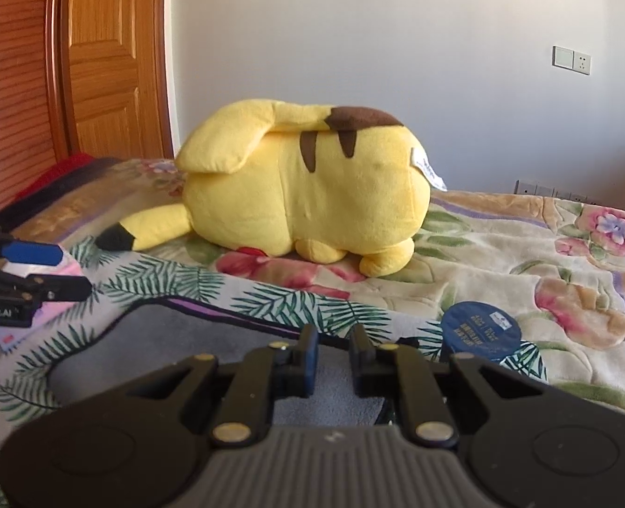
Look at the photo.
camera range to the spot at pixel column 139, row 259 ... 46.5 cm.
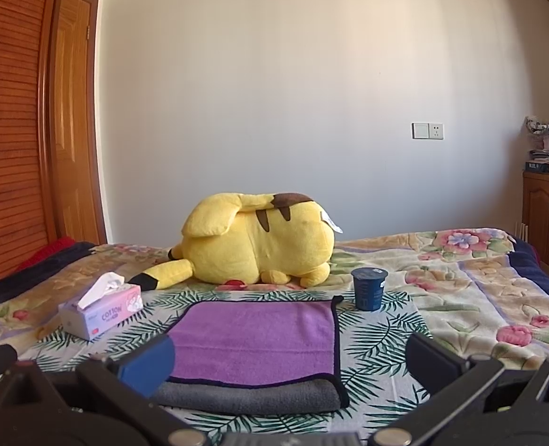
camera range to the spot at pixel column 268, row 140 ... 181.6 cm.
